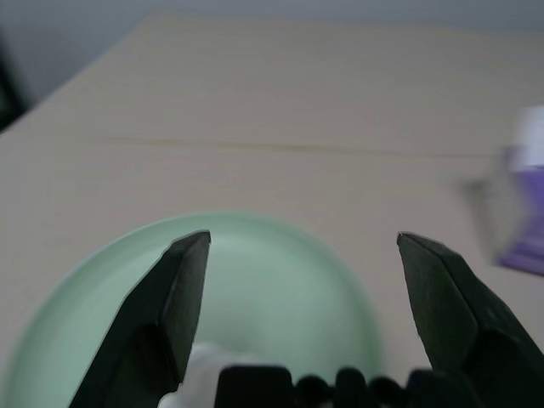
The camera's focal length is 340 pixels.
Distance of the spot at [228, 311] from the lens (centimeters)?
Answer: 21.4 cm
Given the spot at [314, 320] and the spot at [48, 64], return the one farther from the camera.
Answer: the spot at [48, 64]
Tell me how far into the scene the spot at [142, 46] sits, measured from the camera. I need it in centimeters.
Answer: 62.9 cm
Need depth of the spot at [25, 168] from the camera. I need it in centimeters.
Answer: 33.6 cm
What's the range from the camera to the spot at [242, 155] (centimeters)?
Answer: 36.4 cm
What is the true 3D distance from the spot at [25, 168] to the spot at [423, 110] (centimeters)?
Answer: 49.5 cm
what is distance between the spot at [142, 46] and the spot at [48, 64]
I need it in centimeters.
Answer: 81.5 cm
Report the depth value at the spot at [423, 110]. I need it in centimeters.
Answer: 46.8 cm
